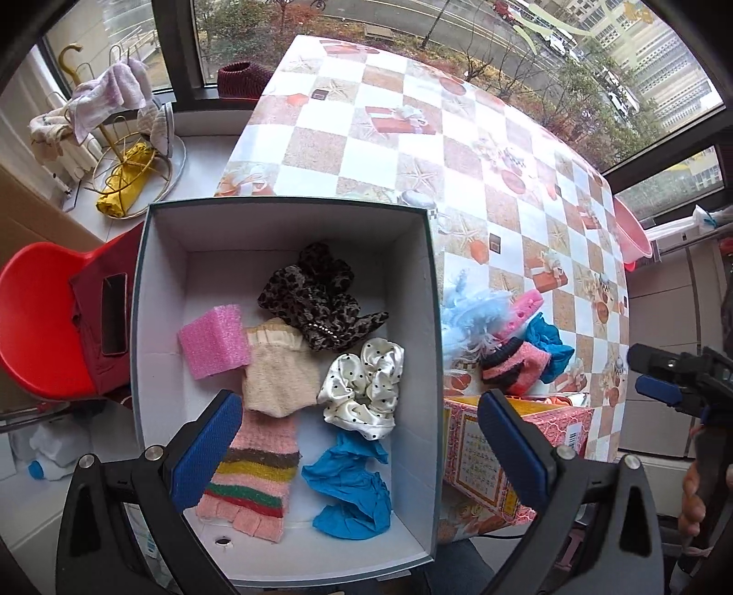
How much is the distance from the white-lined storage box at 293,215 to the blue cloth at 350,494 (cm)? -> Approx. 23.6 cm.
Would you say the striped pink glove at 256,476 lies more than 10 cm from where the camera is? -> Yes.
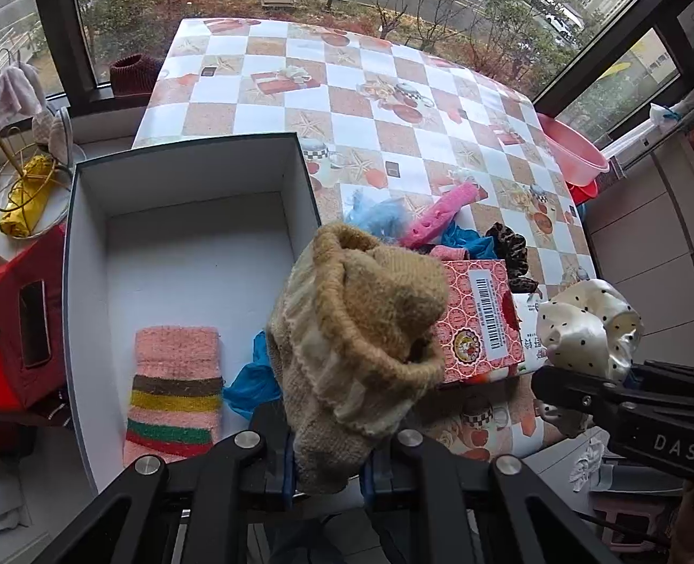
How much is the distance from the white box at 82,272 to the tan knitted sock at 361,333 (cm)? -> Approx. 25.5 cm.
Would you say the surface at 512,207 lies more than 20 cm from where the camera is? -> Yes.
